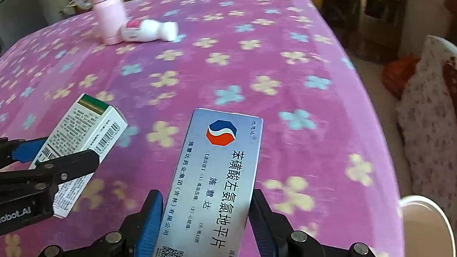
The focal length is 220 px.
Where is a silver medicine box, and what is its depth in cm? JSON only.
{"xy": [210, 208], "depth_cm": 10.6}
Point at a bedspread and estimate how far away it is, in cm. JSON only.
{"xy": [234, 74], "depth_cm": 30.8}
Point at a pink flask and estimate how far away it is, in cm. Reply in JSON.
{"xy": [106, 11], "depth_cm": 36.2}
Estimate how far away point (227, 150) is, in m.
0.12
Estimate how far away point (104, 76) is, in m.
0.35
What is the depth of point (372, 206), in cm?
16.7
